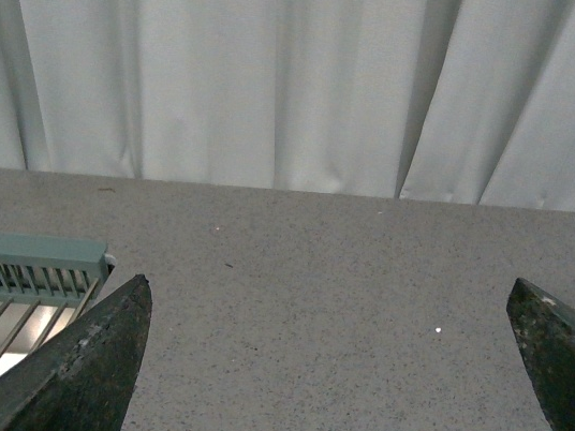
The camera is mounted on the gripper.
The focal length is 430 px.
Estimate the real-world distance between the spot at pixel [366, 267] and the spot at pixel [430, 187].
20.9 cm.
I want to know how far the spot at pixel [384, 411] is from the camera.
37.6 cm.
distance camera the spot at pixel [325, 399]
38.2 cm.
how far away is the spot at pixel [85, 217] from the camera in this shot
58.7 cm.
whats closer to the camera the spot at pixel [440, 313] or the spot at pixel [430, 187]
The spot at pixel [440, 313].
How far off is the spot at pixel [325, 399] from the spot at pixel [362, 168]?
36.1 cm.
Tell me how far it is between the spot at pixel [384, 411] and the spot at pixel [440, 313].
14.6 cm.
